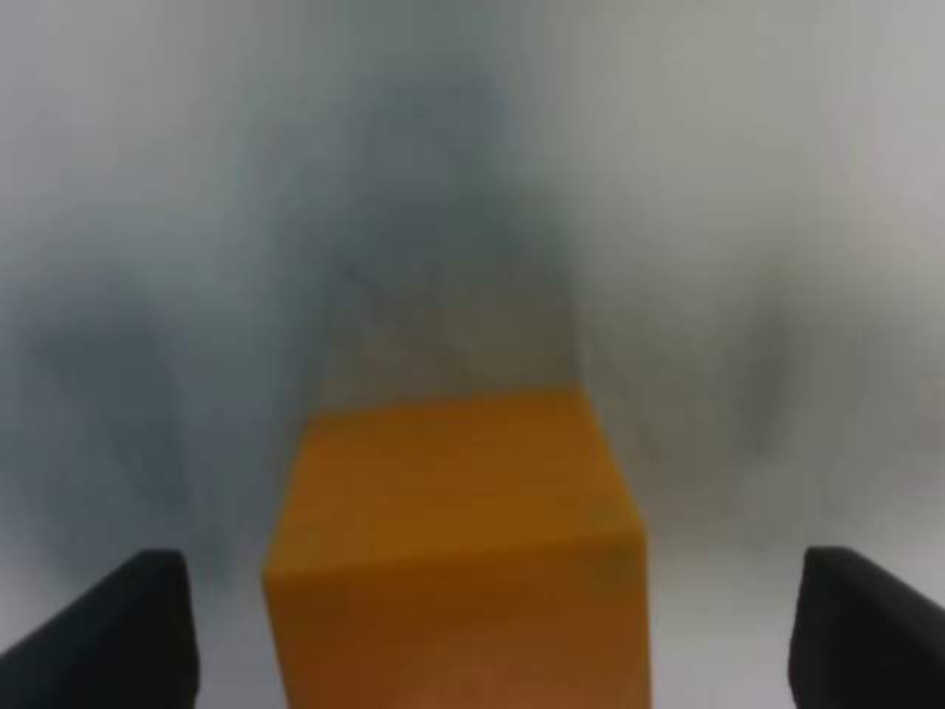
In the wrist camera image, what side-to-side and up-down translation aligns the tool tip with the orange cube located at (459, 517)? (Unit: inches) 0.2 inches to the left / 0.6 inches up
